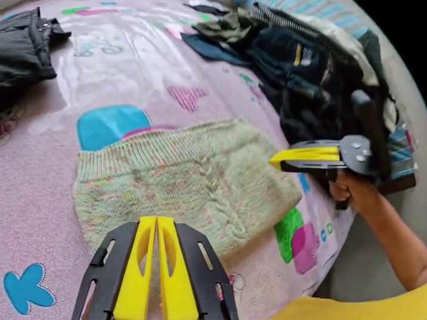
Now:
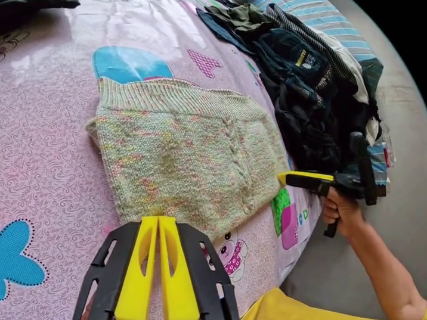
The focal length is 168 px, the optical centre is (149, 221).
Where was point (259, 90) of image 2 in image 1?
[256, 105]
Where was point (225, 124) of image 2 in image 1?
[199, 164]
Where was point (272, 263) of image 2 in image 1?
[279, 292]
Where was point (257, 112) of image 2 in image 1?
[246, 135]
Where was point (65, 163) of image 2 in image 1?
[63, 223]
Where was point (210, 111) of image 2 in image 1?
[178, 157]
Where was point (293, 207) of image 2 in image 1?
[308, 226]
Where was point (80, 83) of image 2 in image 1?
[69, 154]
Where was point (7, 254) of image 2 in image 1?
[29, 284]
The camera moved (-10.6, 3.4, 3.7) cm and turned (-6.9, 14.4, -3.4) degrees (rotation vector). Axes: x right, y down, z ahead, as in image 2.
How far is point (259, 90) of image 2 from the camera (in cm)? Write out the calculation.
Same point in image 1: (256, 105)
Lens distortion: too large to triangulate
Depth ≈ 38.9 cm
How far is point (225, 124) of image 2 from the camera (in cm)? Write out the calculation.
Same point in image 1: (199, 164)
Lens distortion: too large to triangulate
Depth ≈ 24.5 cm
